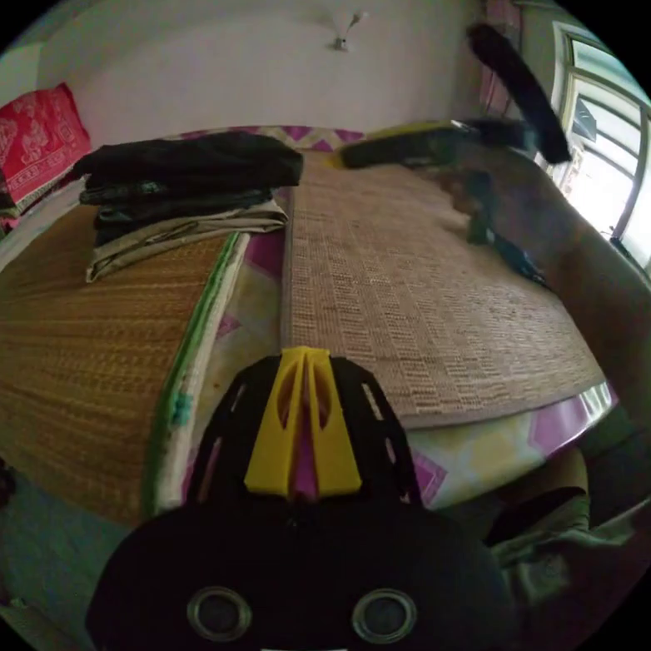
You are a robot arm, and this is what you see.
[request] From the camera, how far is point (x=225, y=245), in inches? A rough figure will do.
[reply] ~14 inches
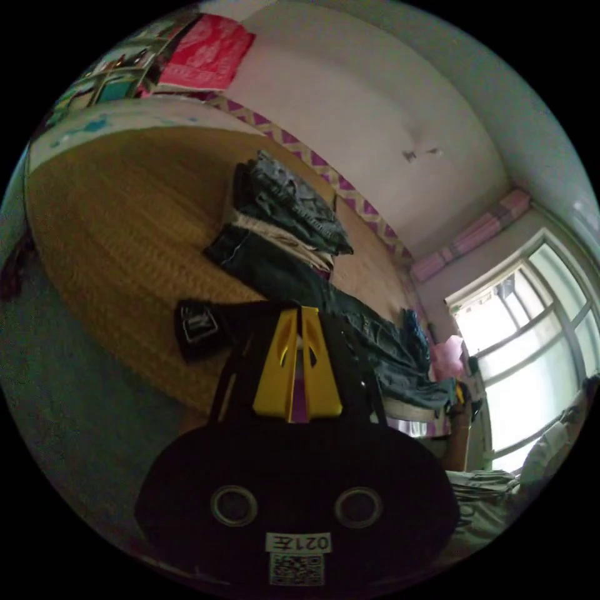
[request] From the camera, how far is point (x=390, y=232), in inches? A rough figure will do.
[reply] ~75 inches
